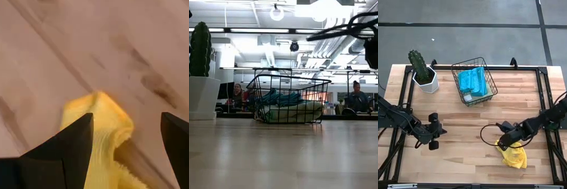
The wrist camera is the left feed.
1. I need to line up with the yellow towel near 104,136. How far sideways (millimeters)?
17 millimeters left
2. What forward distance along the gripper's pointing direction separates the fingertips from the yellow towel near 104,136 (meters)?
about 0.018 meters
